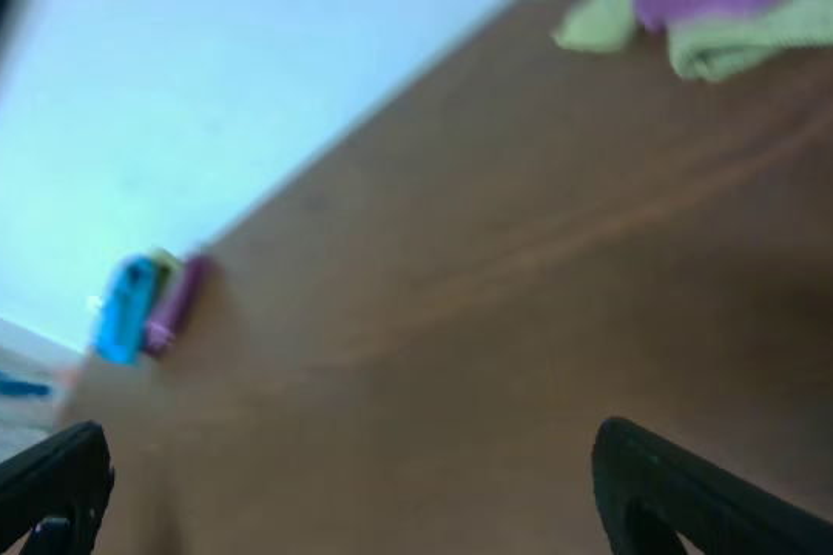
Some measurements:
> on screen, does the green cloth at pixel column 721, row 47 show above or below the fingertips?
above
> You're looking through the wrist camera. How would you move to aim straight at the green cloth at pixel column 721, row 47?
right by 199 mm / up by 72 mm
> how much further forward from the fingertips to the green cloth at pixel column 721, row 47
219 mm
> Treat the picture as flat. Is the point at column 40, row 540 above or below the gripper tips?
below
